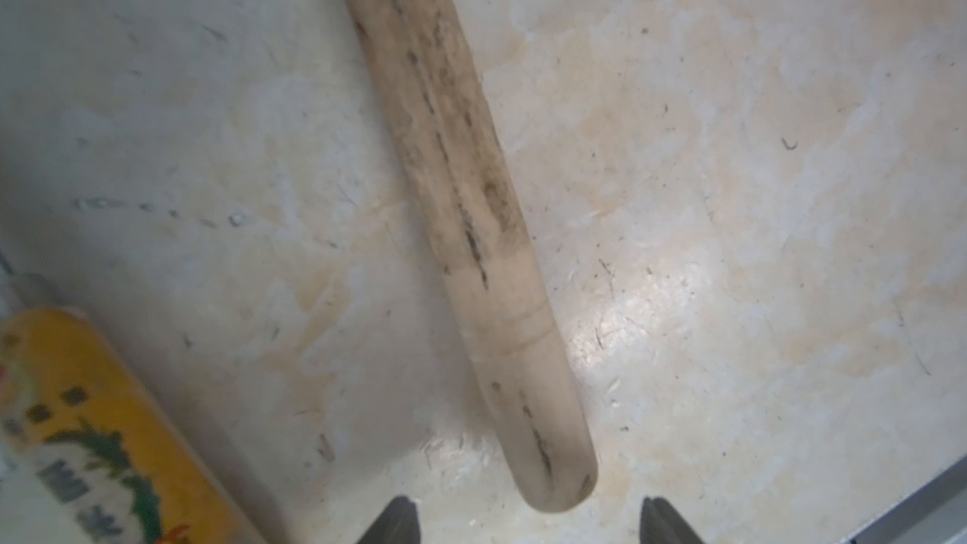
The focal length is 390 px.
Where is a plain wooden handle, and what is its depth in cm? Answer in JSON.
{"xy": [460, 192], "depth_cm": 7.8}
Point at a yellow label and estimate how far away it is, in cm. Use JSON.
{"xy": [97, 447], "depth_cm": 8.1}
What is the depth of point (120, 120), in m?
0.082
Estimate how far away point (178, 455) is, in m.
0.092
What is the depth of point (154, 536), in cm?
8.3
